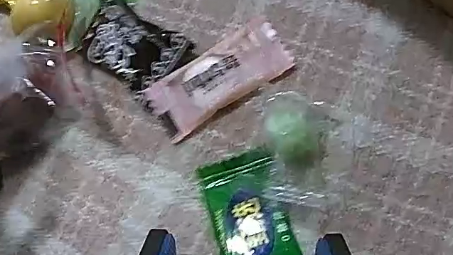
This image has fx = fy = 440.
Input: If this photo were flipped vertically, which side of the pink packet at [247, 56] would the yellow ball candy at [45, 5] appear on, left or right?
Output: left
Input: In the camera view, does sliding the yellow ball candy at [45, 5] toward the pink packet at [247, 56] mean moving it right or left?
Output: right
